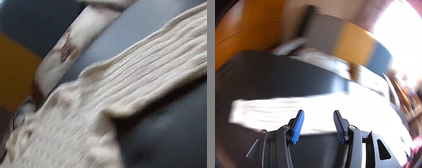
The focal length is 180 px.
larger camera distance pixel (81, 15) or pixel (120, 126) ... pixel (81, 15)
measured depth of pixel (197, 123) (millimeters) ... 156
measured depth of pixel (135, 93) (millimeters) ... 232
pixel (114, 16) distance from lens (millimeters) ... 702
pixel (168, 150) depth estimate (millimeters) ... 160
pixel (16, 37) observed depth (millimeters) ... 862
